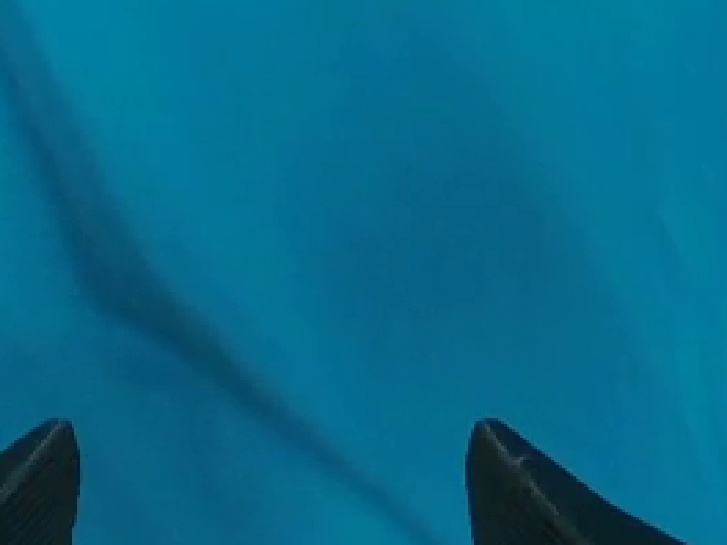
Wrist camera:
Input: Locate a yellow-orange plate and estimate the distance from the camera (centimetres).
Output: No yellow-orange plate in view
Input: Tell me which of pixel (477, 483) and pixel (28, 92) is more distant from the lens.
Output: Pixel (28, 92)
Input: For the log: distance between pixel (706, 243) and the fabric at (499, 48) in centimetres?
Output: 5.9 cm
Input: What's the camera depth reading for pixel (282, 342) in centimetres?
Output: 24.2 cm
